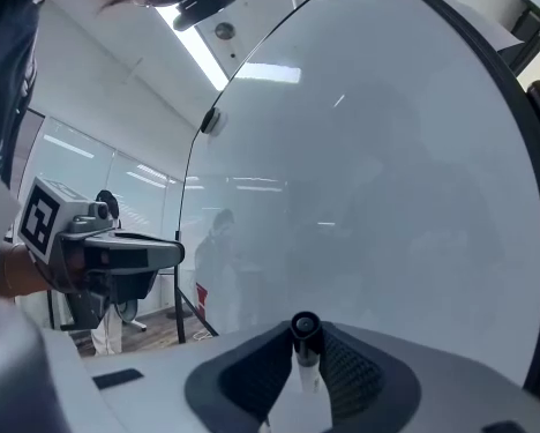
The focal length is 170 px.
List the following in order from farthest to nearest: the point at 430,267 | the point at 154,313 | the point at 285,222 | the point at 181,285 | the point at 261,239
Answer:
the point at 154,313 → the point at 181,285 → the point at 261,239 → the point at 285,222 → the point at 430,267

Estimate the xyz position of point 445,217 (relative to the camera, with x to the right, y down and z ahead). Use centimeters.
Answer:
(11.7, -0.3, 8.2)

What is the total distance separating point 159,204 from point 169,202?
0.184m

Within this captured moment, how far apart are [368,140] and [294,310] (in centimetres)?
19.8

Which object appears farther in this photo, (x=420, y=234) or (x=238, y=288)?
(x=238, y=288)

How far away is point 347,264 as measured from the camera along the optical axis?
0.140 metres

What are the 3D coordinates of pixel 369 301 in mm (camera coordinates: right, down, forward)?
(80, 70, 117)

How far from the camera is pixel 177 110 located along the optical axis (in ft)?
9.544

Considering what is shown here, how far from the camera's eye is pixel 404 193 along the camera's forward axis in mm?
109

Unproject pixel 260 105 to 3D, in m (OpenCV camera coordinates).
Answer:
(-0.028, -0.237, 0.353)

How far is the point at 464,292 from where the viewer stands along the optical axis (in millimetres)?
62

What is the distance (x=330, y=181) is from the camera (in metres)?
0.172

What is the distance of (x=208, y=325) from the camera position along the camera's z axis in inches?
17.35

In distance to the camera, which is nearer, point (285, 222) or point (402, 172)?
point (402, 172)

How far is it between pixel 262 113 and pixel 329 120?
0.641 feet

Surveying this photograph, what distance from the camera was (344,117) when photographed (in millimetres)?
169

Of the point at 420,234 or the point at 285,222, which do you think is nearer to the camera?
the point at 420,234

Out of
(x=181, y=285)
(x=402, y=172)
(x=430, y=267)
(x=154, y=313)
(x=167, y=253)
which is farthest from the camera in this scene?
(x=154, y=313)

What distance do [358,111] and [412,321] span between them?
0.201 m

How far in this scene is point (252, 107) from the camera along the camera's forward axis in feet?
1.272

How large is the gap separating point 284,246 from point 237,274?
14.3 cm

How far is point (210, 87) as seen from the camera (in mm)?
2441

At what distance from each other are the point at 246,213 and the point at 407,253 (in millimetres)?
259
